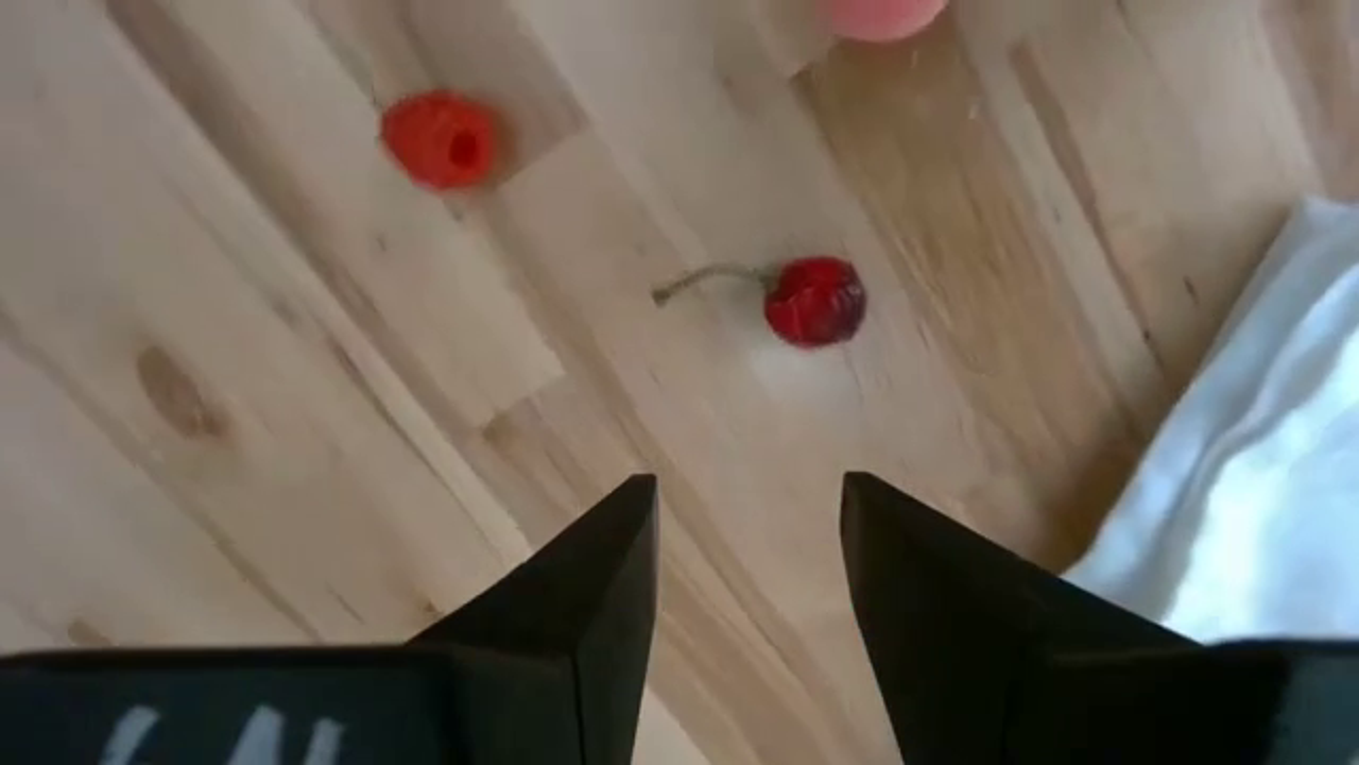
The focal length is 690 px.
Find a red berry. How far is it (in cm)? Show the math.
Location: (436, 124)
Edges: (385, 140), (493, 140)
Size in pixels = 493 - 385 = 108 px
Physical size ≈ 2.4 cm
Depth = focal length × physical size / size in pixels = 690 × 2.4 / 108 = 15.3 cm
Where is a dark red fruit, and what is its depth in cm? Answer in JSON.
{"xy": [814, 287], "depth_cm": 16.3}
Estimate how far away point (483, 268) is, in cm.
18.4
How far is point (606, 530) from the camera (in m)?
0.084
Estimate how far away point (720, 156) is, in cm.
16.8
